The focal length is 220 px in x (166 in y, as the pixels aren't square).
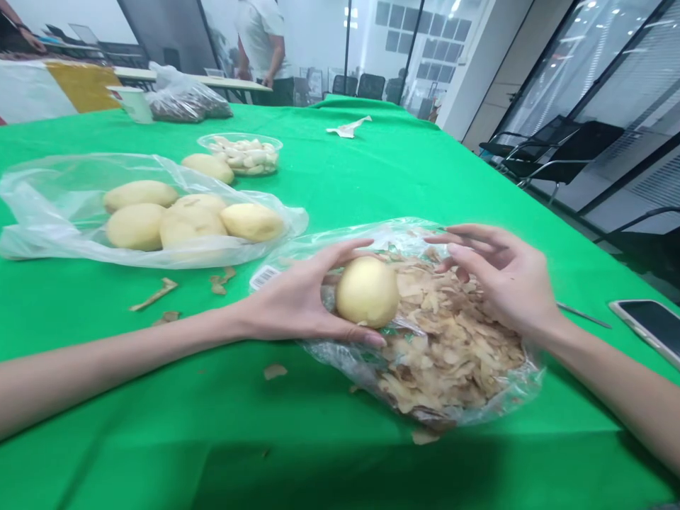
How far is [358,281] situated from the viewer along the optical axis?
0.574 ft

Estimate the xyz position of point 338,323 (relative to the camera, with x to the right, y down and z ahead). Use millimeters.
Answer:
(-1, 67, 166)

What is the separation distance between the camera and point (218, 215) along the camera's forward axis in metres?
0.276

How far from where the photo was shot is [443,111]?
3.643 meters

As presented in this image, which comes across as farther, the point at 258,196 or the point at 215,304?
the point at 258,196

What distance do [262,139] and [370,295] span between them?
1.642ft

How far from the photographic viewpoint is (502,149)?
6.696 feet

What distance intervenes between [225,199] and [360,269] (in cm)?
23.9

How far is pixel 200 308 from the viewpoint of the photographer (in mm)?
222

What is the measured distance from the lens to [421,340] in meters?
0.197

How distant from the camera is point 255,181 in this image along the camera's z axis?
1.472 ft

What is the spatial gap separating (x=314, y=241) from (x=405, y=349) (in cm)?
17.2

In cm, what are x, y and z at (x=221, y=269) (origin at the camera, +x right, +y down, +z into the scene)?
(-12.6, 2.1, 26.3)

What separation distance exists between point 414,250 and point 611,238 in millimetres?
1716

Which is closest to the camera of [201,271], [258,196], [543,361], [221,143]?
[543,361]

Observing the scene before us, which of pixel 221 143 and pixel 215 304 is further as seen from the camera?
pixel 221 143

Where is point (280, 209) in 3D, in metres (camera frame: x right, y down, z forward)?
(-0.075, -0.079, 0.304)

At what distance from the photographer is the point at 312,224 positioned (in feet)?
1.126

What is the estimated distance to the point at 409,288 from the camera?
0.231 m

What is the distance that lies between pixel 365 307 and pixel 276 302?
0.213 ft

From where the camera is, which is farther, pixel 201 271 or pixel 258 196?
pixel 258 196

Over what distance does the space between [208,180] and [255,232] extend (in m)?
0.137

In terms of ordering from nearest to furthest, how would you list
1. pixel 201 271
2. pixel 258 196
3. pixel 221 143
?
pixel 201 271
pixel 258 196
pixel 221 143
